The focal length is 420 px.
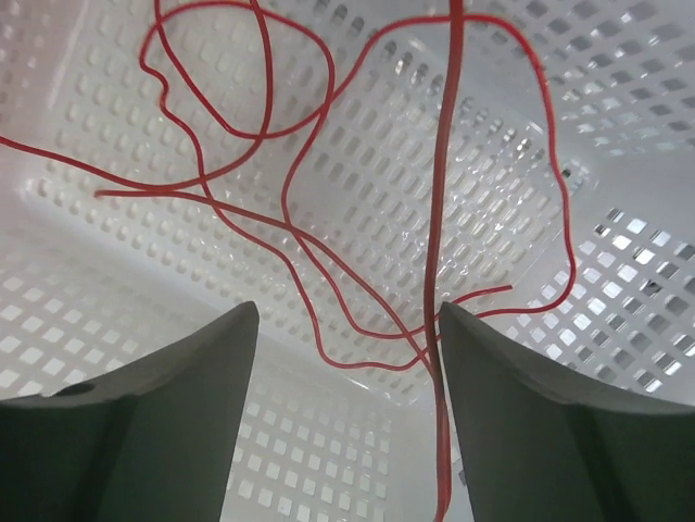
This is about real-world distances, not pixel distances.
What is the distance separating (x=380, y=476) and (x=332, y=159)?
18.0cm

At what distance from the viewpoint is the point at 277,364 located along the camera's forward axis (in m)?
0.261

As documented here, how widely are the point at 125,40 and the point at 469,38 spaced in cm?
16.3

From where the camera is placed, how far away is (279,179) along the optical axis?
229 millimetres

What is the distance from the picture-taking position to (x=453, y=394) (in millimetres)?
132

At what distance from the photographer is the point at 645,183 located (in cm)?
20.0

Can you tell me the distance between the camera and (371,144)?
8.71 inches

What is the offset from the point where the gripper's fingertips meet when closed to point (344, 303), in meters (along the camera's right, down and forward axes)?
(-0.001, 0.005, 0.106)

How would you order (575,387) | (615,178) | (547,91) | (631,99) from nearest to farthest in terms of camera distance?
(575,387), (631,99), (547,91), (615,178)

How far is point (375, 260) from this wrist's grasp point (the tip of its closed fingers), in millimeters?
99

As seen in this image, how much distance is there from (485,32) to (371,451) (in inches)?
8.88

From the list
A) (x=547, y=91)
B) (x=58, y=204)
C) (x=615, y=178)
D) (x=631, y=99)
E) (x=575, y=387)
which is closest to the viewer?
(x=575, y=387)

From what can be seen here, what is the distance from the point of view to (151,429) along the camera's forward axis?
0.073m

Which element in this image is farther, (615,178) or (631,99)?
(615,178)

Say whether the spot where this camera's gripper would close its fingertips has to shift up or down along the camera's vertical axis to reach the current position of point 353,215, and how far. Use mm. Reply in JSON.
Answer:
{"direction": "up", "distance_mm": 46}

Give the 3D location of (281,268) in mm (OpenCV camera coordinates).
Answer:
(-39, 1, 248)

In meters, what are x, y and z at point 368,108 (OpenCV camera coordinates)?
(0.010, -0.080, 0.215)

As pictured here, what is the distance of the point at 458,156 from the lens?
22.3cm

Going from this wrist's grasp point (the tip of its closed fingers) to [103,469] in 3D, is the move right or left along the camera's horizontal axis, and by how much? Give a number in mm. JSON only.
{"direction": "left", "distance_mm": 34}

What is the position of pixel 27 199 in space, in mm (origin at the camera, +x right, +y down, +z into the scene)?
(-177, -37, 231)

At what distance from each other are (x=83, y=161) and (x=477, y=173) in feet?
0.695

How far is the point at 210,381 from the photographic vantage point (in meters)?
0.103

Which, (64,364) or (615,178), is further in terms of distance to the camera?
(615,178)

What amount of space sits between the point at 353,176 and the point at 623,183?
137 millimetres

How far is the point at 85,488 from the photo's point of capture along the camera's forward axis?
0.196ft

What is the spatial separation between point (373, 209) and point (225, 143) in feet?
0.281
